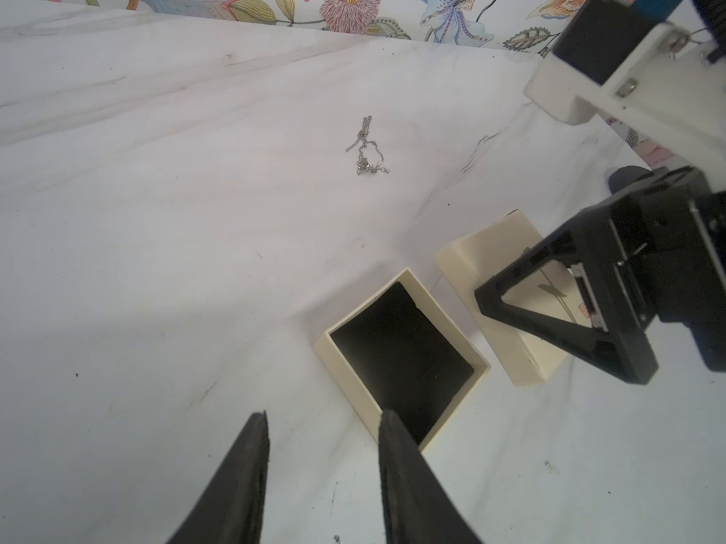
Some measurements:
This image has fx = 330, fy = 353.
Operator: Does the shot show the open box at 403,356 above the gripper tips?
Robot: Yes.
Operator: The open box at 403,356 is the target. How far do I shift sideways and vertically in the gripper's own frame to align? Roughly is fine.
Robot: To line the gripper up with the open box at 403,356 in its own frame, it should move 0.05 metres to the right and 0.07 metres down.
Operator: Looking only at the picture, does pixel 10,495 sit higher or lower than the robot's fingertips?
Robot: Pixel 10,495 is lower in the picture.
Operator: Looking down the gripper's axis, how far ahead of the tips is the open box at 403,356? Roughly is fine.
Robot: Only counting the approach direction, the open box at 403,356 is forward of the fingertip plane by 0.10 metres.
